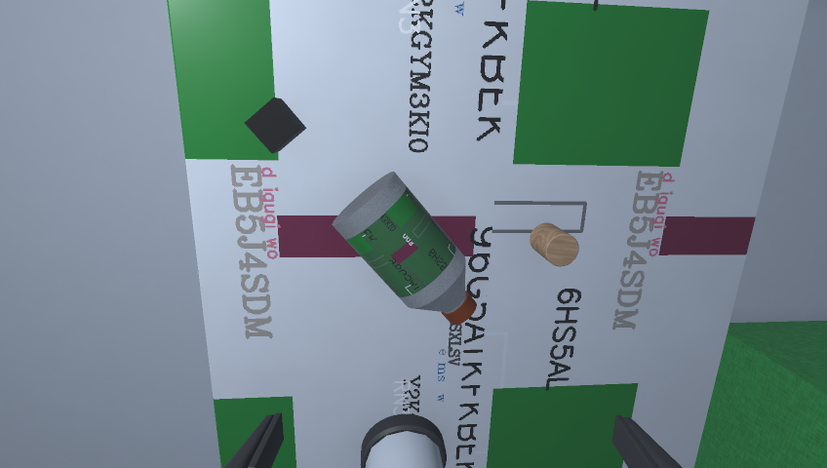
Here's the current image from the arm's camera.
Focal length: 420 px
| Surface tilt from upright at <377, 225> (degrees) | 88 |
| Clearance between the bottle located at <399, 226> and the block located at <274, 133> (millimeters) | 72 |
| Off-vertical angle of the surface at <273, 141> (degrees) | 90 |
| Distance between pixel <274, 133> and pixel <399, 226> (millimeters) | 122 |
